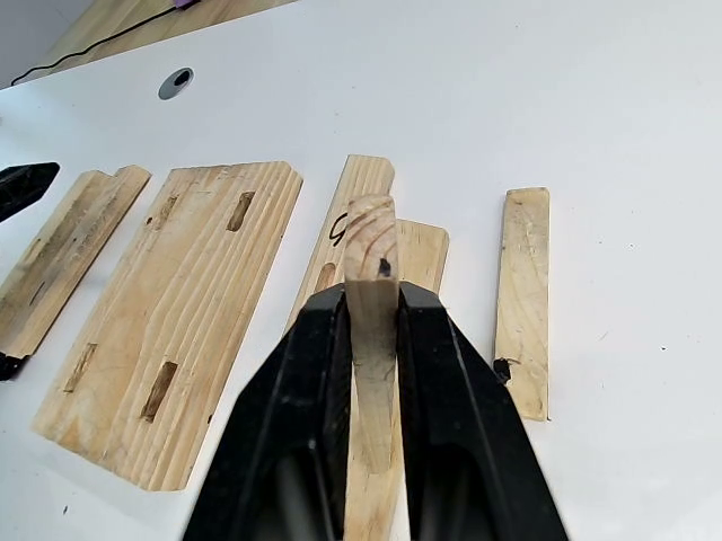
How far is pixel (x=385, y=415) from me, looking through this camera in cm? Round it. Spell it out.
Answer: twelve centimetres
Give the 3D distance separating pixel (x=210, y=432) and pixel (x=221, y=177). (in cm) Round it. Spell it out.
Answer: twenty-one centimetres
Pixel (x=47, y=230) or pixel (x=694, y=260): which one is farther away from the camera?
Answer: pixel (x=47, y=230)
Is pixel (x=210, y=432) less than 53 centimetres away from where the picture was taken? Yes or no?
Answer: yes
